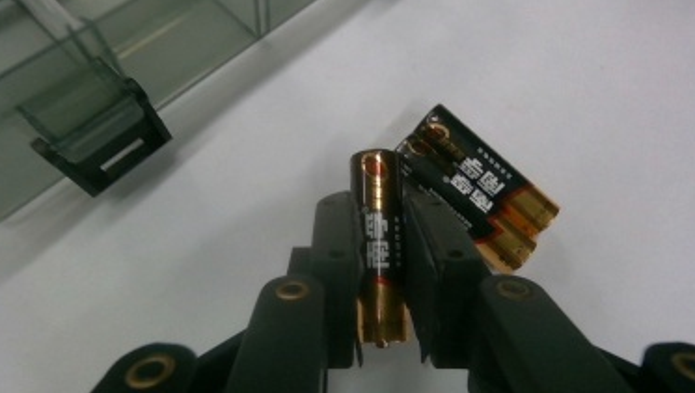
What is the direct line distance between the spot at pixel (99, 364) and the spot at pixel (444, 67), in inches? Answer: 5.6
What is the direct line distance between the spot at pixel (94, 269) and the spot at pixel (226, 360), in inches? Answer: 2.6
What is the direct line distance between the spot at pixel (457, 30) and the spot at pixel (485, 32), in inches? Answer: 0.5
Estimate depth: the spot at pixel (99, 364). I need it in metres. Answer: 0.102
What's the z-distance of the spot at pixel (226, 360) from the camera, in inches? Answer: 2.5
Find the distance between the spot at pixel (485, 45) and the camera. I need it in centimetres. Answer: 15.6
